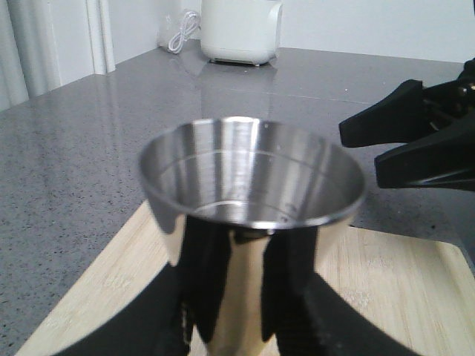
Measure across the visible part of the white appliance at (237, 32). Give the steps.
Real span ≈ 20.4 cm
Endpoints: (201, 32), (279, 32)
Span in pixels = 279 - 201 = 78 px
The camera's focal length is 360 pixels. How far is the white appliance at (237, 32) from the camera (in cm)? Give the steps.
Depth = focal length × real span / span in pixels = 360 × 20.4 / 78 = 94.2 cm
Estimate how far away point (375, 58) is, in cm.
118.2
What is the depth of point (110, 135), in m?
0.518
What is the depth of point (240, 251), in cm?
6.1
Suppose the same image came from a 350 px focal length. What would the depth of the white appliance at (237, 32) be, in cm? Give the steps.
Depth = focal length × real span / span in pixels = 350 × 20.4 / 78 = 91.5 cm
